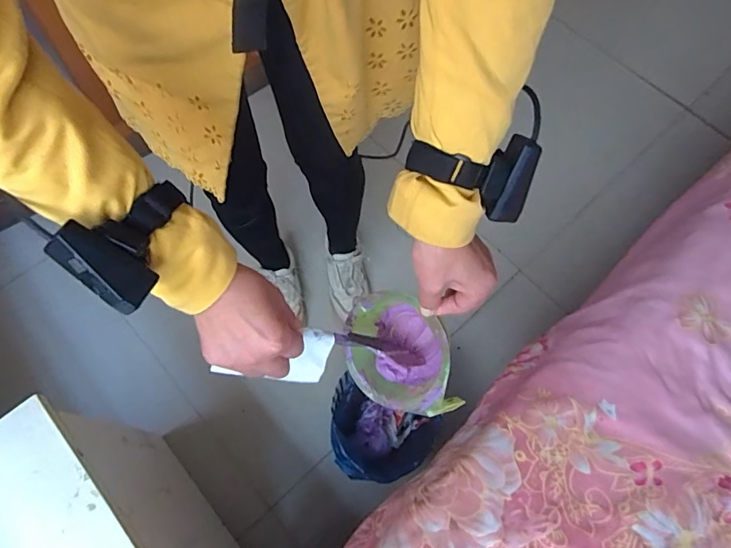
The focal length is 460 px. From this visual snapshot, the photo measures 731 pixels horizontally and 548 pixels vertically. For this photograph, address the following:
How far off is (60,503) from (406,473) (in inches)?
20.45

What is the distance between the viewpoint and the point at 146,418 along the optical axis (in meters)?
0.988

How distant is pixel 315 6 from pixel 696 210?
0.829 meters

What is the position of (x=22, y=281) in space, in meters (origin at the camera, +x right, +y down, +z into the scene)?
(-0.823, 0.018, 1.078)

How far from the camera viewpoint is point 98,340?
104.3 cm

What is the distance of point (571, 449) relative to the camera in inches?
25.38

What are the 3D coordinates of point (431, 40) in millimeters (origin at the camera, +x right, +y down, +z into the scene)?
(46, -166, 333)

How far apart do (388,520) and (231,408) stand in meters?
0.507

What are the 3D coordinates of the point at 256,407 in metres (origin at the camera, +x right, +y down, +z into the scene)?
(-0.245, 0.298, 1.026)

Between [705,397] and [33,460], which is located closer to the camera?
[33,460]

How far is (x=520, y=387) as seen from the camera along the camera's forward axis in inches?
27.89

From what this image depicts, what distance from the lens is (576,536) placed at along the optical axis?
0.599 meters

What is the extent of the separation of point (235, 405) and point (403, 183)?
793mm

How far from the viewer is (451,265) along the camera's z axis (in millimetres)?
418

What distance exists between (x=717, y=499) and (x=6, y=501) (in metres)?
0.849

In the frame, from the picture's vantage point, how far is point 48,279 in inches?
42.09

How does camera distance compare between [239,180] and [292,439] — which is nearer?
[239,180]

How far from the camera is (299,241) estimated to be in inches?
44.90

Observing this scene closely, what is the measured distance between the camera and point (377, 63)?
62.3cm

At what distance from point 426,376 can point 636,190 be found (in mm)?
1219

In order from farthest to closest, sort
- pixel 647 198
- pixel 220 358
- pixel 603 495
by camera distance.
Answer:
pixel 647 198
pixel 603 495
pixel 220 358

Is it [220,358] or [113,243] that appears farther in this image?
[220,358]

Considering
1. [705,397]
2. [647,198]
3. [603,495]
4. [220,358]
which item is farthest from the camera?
[647,198]
